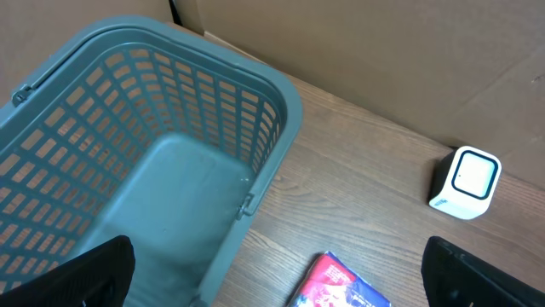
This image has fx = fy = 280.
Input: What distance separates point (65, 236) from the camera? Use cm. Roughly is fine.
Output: 45
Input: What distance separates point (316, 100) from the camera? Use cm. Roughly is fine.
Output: 68
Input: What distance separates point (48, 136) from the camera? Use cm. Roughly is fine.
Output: 36
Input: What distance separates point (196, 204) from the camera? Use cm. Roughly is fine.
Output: 54
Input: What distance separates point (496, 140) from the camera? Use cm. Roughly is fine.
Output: 57
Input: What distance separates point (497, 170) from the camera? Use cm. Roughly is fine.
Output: 53
